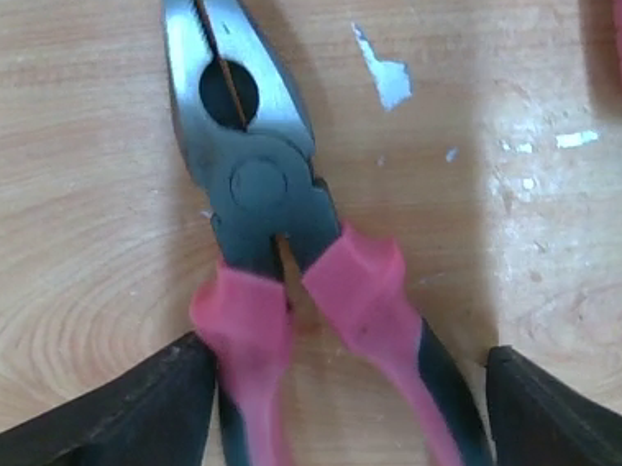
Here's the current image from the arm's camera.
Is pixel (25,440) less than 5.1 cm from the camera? no
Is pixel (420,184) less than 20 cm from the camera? yes
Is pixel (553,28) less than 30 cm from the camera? yes
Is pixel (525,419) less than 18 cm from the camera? yes
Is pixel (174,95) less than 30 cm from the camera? yes
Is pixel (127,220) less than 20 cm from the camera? yes
